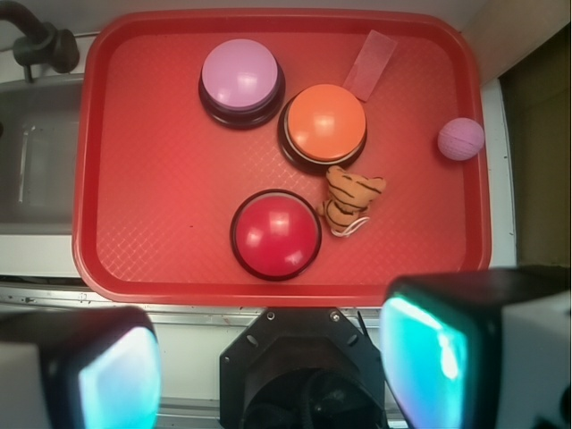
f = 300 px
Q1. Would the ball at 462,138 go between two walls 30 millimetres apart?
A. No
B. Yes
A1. A

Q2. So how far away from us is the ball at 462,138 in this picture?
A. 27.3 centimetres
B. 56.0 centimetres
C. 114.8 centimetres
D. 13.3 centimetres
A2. A

